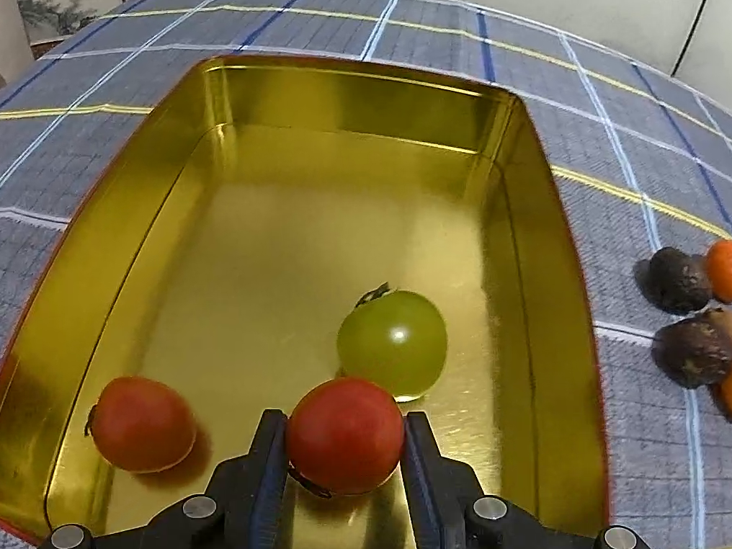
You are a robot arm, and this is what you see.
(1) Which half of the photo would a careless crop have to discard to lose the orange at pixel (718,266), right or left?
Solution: Right
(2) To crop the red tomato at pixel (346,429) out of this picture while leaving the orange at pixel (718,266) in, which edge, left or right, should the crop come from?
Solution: Left
